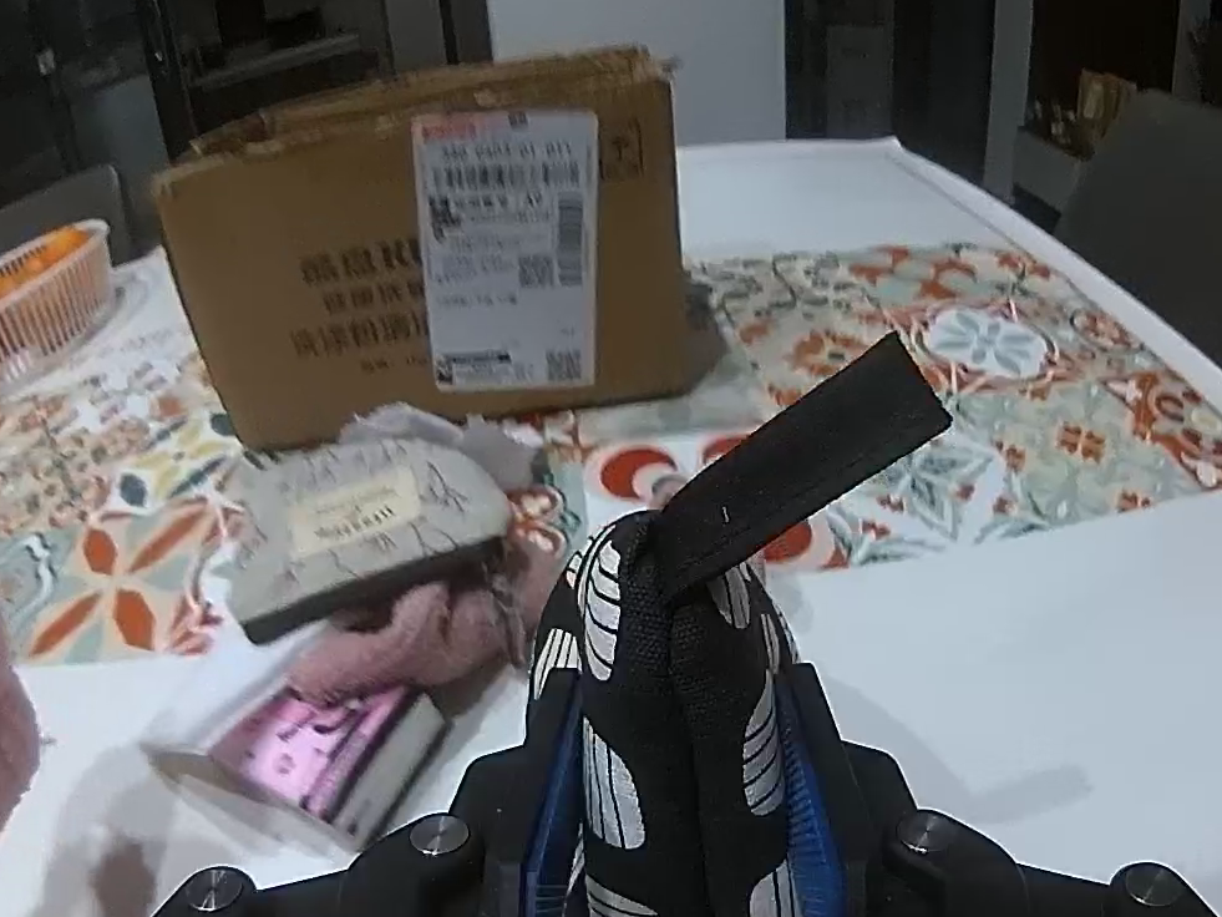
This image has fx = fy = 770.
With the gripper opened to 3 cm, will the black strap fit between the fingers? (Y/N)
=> Y
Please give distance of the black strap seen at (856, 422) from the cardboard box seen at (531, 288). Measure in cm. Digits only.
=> 26.9
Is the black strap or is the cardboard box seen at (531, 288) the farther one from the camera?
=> cardboard box
